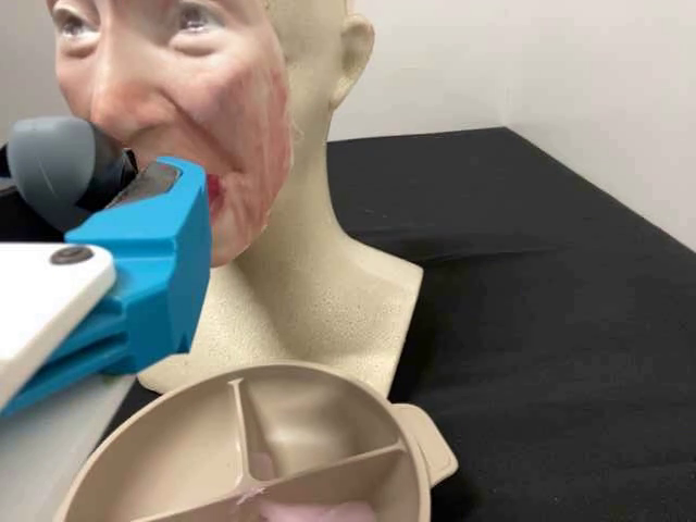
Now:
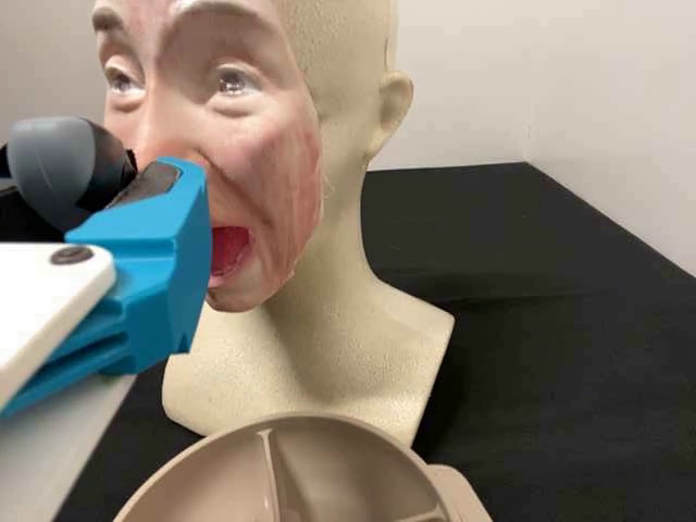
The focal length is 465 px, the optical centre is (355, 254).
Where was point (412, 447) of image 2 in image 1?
[387, 396]
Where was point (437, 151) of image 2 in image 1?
[416, 117]
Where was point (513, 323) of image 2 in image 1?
[485, 279]
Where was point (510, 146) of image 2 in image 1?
[488, 110]
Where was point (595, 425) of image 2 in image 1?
[558, 369]
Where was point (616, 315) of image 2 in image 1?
[583, 269]
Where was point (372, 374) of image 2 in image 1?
[345, 325]
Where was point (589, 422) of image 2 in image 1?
[553, 366]
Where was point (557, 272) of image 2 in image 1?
[529, 230]
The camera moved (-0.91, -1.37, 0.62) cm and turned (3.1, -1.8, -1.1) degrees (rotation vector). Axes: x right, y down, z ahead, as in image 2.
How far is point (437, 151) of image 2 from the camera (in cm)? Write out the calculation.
In image 1: (416, 117)
Lens distortion: small
Without the rotation = (416, 117) rotated by (-3.1, 1.8, 1.1) degrees = (432, 145)
Shift in y = 145 - 151 = -6 px, too small to triangulate
Estimated depth ~ 92.7 cm
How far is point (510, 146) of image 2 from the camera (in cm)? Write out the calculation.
In image 1: (488, 110)
Lens distortion: small
Without the rotation = (488, 110) rotated by (-3.1, 1.8, 1.1) degrees = (504, 139)
Shift in y = 139 - 146 = -7 px, too small to triangulate
Estimated depth ~ 91.6 cm
